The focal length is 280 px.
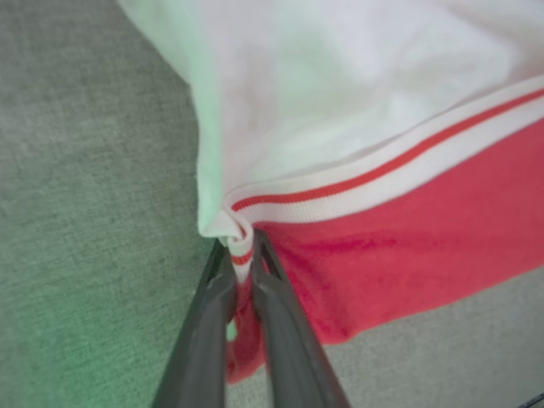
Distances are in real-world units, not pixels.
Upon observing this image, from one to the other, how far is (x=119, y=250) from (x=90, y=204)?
1.5cm

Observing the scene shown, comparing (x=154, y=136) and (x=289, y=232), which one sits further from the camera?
(x=289, y=232)

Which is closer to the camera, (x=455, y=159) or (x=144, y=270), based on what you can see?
(x=144, y=270)

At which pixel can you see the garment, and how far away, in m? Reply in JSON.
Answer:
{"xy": [421, 237], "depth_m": 0.107}

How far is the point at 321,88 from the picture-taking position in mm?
82

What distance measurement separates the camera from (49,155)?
0.07 m

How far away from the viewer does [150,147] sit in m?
0.07

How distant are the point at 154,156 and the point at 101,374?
69 millimetres

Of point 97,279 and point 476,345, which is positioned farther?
point 476,345

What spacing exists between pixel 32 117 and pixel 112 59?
26 mm

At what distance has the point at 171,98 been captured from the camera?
0.238 ft

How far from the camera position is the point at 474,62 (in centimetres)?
9.6

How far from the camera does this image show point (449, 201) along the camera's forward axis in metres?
0.11

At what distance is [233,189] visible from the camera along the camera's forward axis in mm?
84

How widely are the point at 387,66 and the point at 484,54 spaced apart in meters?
0.04

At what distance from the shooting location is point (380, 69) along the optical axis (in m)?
0.09

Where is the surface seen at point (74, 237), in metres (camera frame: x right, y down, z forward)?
(-0.054, 0.009, 0.071)

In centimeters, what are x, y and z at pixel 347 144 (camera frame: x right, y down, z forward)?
(2.4, -2.0, 9.2)
